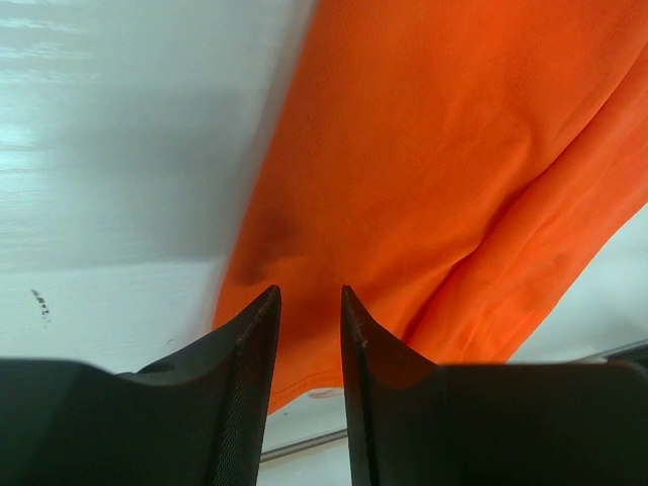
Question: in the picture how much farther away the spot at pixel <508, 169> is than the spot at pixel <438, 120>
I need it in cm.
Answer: 2.6 cm

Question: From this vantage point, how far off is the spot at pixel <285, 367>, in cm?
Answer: 19.3 cm

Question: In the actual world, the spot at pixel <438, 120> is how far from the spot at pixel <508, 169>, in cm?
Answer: 4.8 cm

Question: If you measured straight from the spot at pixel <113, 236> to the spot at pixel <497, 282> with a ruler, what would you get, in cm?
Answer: 18.3 cm

